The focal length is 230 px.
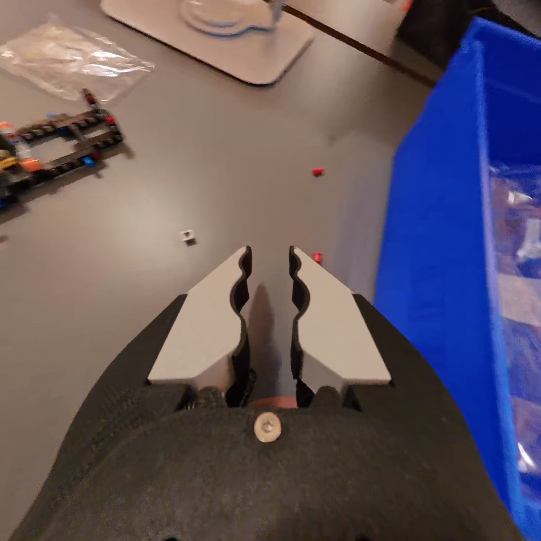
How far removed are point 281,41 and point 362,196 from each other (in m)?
0.245

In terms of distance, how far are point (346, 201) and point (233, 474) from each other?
8.63 inches

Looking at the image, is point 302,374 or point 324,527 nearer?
point 324,527

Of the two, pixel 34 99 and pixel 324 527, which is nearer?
pixel 324 527

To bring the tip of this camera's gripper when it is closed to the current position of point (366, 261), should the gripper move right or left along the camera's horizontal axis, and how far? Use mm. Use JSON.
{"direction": "right", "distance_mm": 83}

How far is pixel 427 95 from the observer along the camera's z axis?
30.2cm

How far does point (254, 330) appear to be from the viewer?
0.163 metres

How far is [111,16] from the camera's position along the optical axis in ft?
0.856

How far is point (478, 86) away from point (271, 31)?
291 mm

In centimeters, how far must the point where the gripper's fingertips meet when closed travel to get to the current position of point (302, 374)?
9.2

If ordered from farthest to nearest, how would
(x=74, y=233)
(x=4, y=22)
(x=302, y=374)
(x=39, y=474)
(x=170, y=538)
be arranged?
(x=4, y=22) → (x=74, y=233) → (x=39, y=474) → (x=302, y=374) → (x=170, y=538)

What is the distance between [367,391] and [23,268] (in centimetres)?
21.9

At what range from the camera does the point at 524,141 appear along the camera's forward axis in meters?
0.214

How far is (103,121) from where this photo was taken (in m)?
0.208

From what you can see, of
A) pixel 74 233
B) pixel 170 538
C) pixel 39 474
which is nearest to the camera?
pixel 170 538

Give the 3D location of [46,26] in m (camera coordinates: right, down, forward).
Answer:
(-0.240, -0.262, 0.243)

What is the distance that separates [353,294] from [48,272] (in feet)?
0.650

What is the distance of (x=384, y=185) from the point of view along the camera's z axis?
23.3cm

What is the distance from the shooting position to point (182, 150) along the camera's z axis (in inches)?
8.32

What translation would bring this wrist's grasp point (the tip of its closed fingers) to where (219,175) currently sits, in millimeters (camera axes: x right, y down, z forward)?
(-47, -72, 55)

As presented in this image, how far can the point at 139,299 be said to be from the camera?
159mm

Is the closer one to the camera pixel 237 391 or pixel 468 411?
pixel 468 411

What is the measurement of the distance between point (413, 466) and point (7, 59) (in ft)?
1.343

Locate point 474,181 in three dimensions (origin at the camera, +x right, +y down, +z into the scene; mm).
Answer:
(96, -42, 107)

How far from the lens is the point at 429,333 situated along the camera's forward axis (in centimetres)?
10.7

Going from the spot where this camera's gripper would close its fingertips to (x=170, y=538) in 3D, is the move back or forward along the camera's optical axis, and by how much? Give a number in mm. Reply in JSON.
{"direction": "back", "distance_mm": 116}

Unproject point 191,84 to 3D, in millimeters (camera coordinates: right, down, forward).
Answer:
(-85, -200, 245)
